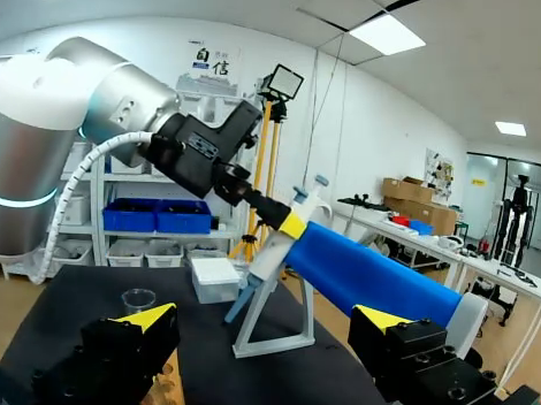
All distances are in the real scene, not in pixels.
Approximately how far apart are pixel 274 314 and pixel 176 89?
2217 mm

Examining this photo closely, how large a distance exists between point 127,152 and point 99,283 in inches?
19.99

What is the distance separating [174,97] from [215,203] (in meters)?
2.174

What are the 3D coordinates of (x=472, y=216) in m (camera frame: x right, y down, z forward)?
(4.495, 0.199, 4.012)

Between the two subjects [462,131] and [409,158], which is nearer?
[409,158]

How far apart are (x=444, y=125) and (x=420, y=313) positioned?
515.4 centimetres

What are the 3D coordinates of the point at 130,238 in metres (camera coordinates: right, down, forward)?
(-1.266, 0.306, 1.923)

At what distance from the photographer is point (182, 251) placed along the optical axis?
2007 millimetres

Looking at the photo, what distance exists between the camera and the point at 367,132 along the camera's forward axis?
117.12 inches

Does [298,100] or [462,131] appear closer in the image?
[298,100]

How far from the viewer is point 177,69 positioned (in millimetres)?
1992

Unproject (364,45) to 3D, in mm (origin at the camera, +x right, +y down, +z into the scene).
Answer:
(1043, -1781, 2160)

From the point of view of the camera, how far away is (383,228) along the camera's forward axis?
1.857 metres

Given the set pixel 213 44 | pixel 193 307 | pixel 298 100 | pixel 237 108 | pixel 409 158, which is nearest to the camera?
pixel 237 108

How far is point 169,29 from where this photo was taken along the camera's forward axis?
1.854m

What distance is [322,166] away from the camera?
2.784m

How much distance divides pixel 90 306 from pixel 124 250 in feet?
5.495

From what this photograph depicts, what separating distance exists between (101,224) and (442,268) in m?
4.302

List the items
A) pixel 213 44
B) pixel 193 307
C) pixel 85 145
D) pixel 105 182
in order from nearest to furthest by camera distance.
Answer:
pixel 193 307
pixel 85 145
pixel 105 182
pixel 213 44

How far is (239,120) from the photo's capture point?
24.0 centimetres

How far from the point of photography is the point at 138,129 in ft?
0.655

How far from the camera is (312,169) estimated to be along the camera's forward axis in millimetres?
2742

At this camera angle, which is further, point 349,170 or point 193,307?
point 349,170
